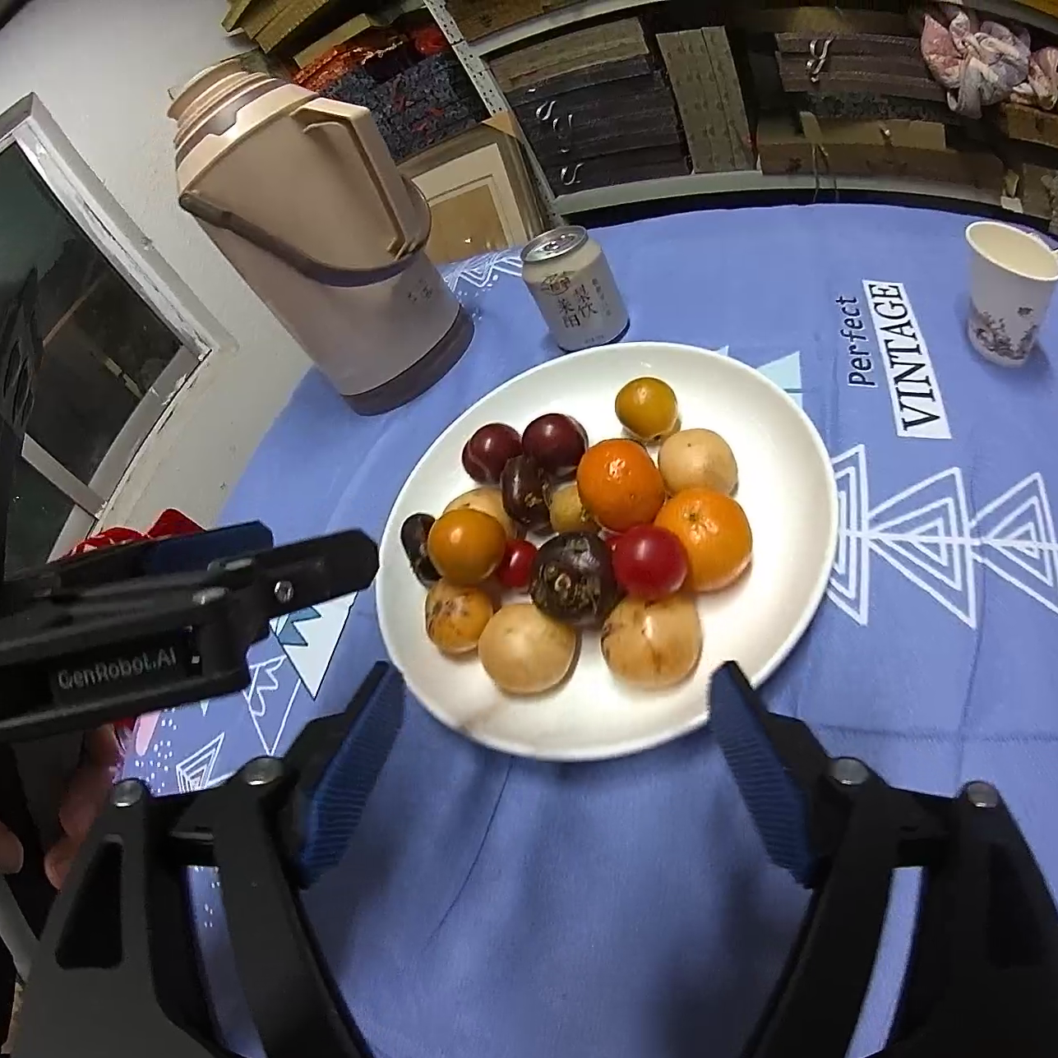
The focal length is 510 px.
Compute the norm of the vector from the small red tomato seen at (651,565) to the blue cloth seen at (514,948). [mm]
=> 193 mm
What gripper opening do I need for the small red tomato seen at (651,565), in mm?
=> 29 mm
